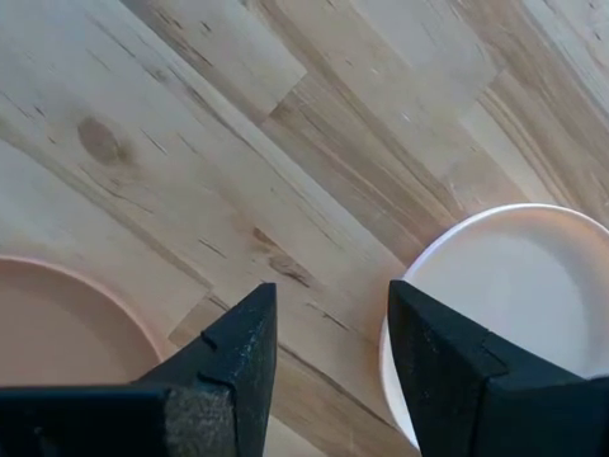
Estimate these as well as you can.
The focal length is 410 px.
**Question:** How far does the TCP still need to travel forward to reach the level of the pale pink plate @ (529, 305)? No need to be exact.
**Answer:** 15cm.

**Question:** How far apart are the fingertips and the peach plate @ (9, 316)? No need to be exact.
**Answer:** 22cm.

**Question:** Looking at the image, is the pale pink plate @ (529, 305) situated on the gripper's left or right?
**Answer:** Right.

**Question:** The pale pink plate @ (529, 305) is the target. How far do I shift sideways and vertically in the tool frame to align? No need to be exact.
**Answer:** 15cm to the right, then 9cm down.

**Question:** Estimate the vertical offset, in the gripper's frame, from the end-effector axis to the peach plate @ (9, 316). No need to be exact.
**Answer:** 8cm down.

